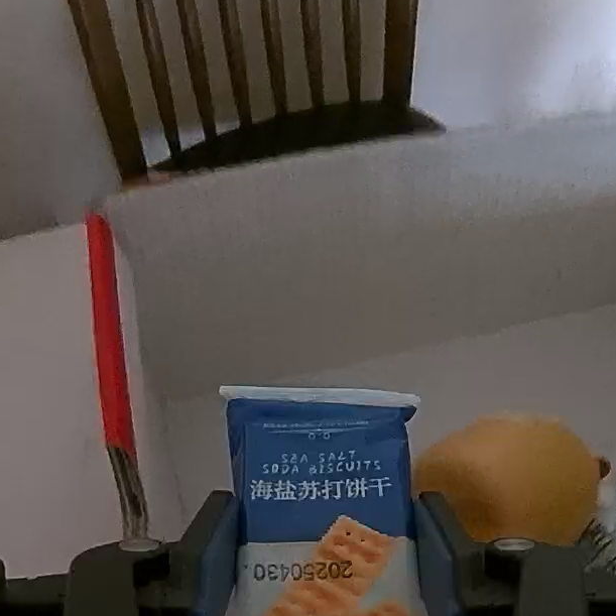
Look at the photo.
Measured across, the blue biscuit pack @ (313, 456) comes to 3.6 centimetres.
